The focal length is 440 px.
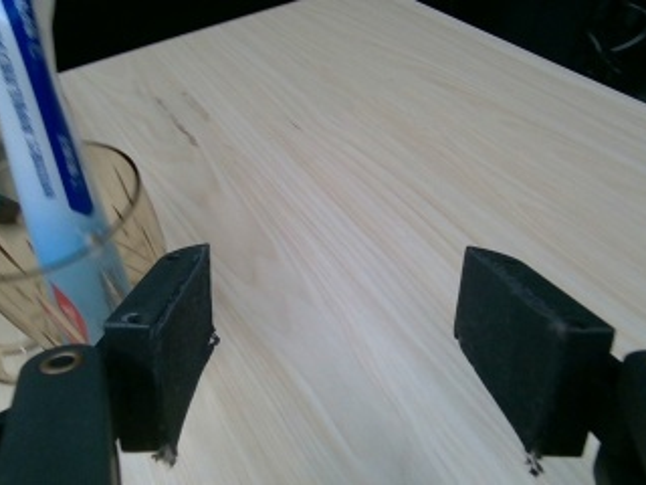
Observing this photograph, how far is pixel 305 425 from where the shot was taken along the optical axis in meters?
0.212

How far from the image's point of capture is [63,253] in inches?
6.33

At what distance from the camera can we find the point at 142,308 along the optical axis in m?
0.070

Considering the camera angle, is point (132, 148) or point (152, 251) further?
point (132, 148)

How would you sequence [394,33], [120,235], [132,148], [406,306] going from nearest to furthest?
[120,235], [406,306], [132,148], [394,33]

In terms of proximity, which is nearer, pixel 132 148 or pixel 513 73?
pixel 132 148

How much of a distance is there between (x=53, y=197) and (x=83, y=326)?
0.050 m

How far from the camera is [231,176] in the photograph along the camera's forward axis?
1.078ft

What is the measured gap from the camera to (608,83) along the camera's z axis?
1.387 meters

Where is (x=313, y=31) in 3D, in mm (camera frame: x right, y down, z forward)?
(-11, -233, 483)

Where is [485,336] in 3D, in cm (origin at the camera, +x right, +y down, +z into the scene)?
(3.3, 1.9, 9.2)

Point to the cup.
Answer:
[17, 265]

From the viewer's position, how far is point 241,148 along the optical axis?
0.350 meters

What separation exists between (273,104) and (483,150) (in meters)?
0.181

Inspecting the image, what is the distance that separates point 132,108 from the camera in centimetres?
39.1

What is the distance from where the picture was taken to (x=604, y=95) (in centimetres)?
39.0

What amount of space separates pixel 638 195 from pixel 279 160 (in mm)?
251

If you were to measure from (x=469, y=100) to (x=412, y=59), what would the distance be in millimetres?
85
